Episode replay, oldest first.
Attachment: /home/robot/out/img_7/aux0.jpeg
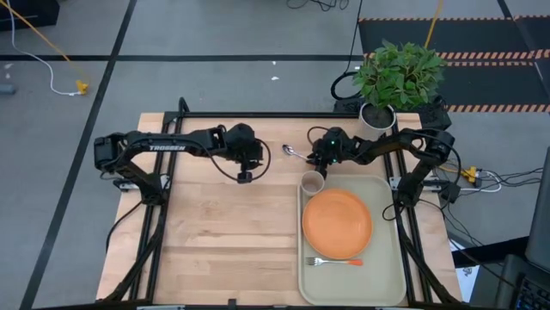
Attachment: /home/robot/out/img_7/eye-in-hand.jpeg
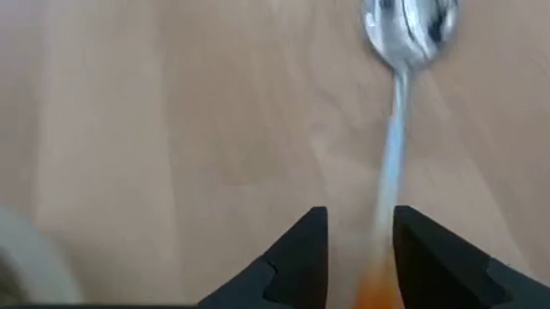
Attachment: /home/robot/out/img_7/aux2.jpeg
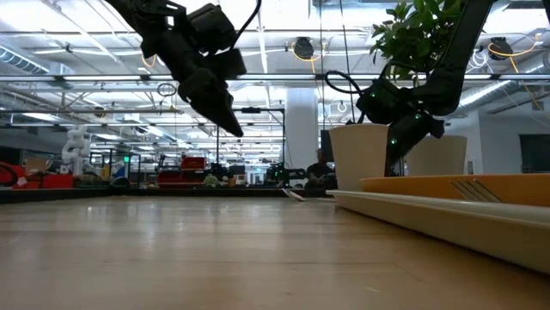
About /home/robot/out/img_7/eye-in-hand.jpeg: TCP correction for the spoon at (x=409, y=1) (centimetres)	2.1 to the right / 5.6 up
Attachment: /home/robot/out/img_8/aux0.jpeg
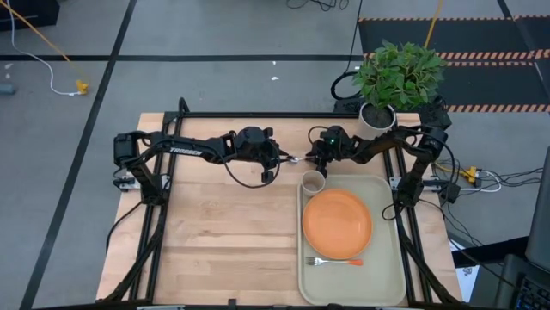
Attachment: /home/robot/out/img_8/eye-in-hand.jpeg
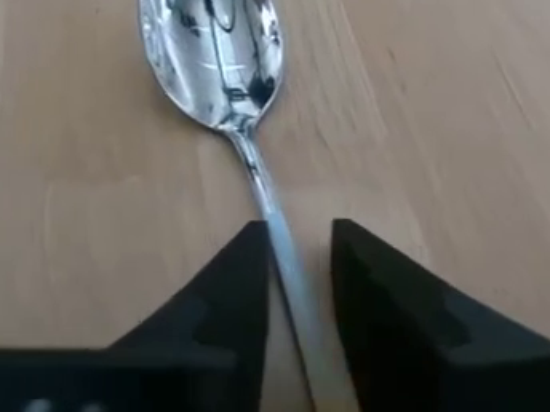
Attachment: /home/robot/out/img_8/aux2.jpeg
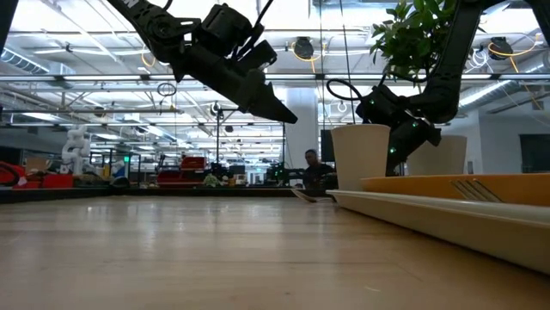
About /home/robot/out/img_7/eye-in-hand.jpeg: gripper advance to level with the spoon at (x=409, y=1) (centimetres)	5.2
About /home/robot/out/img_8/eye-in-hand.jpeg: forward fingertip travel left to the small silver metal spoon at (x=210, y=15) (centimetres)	2.1
